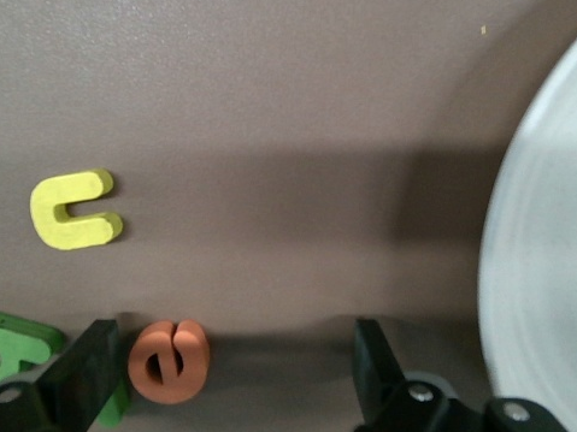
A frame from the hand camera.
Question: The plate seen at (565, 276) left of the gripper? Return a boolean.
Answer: False

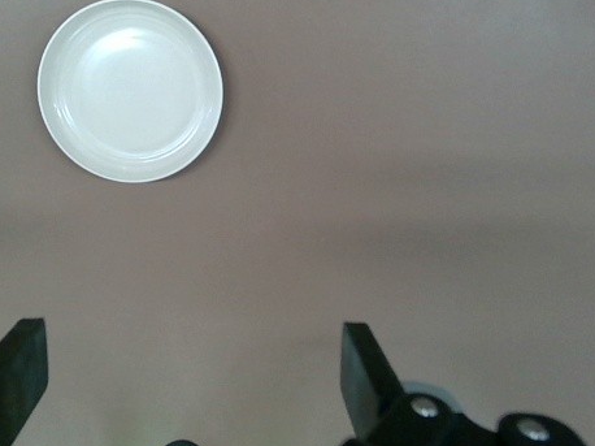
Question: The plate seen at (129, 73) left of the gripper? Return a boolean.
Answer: True

